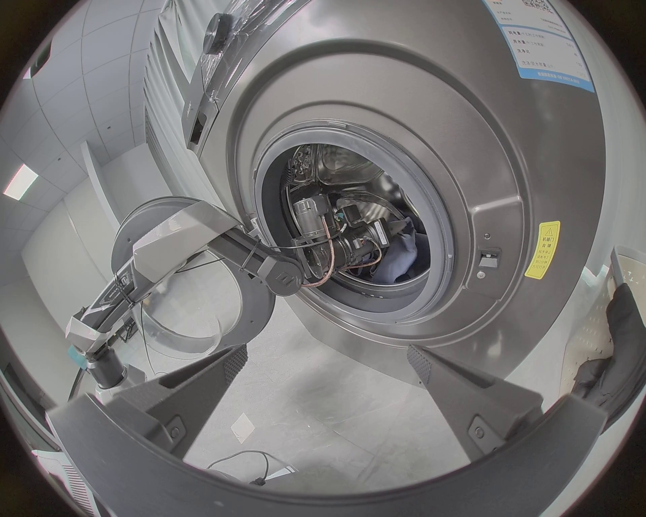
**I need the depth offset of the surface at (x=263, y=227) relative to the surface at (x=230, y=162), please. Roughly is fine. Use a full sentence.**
Depth-wise, the surface at (x=263, y=227) exceeds the surface at (x=230, y=162) by 7 centimeters.

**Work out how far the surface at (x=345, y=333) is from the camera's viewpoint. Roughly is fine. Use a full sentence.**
Measured from the camera, the surface at (x=345, y=333) is 42 centimeters away.

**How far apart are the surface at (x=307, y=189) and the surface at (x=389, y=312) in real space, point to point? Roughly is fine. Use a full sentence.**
distance from the surface at (x=307, y=189) to the surface at (x=389, y=312) is roughly 43 centimeters

